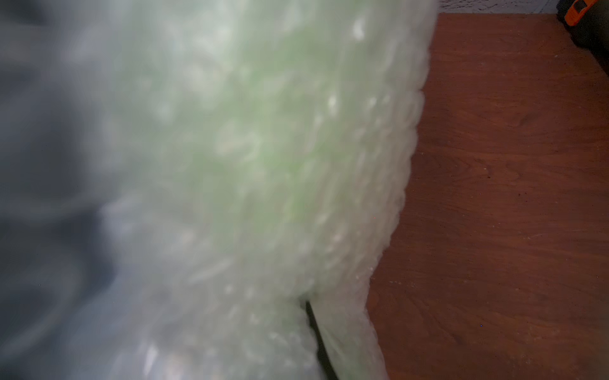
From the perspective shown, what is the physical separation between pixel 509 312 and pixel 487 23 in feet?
1.398

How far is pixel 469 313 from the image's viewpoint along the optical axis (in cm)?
19.5

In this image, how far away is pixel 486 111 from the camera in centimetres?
28.8

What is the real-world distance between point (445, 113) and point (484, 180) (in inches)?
3.94

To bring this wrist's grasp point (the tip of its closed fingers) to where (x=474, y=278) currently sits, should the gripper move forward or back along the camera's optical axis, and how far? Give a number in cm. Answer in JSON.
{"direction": "forward", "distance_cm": 11.1}

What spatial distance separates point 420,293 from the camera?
206 millimetres

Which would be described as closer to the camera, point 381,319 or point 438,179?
point 381,319

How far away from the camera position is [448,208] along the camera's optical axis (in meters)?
0.237

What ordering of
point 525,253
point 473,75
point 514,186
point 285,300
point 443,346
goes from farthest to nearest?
point 473,75 > point 514,186 > point 525,253 > point 443,346 > point 285,300

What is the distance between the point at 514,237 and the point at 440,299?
0.337ft

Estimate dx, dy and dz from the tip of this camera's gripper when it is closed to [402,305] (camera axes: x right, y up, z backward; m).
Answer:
(0.101, -0.055, -0.108)

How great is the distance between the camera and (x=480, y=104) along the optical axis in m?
0.294

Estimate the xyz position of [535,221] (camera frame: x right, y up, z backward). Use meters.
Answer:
(0.251, -0.033, -0.223)

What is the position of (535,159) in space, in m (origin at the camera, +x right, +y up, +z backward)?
(0.284, 0.030, -0.252)

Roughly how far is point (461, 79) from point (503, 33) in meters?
0.134

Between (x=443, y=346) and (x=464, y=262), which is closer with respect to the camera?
(x=443, y=346)

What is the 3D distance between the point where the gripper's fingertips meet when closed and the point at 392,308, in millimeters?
153

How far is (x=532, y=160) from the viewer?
252 millimetres

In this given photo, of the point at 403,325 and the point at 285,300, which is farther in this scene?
the point at 403,325

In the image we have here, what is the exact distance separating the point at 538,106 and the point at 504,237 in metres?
0.193

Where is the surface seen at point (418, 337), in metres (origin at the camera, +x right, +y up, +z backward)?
(0.111, -0.126, -0.191)

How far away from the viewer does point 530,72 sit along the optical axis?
1.015ft

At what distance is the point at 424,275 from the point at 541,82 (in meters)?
0.323

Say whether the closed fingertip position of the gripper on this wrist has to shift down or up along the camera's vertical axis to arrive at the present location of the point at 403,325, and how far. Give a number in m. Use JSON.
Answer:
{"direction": "down", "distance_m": 0.068}

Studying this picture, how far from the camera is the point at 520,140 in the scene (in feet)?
0.868

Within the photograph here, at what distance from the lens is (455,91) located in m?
0.309

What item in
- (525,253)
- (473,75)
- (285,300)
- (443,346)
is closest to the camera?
(285,300)
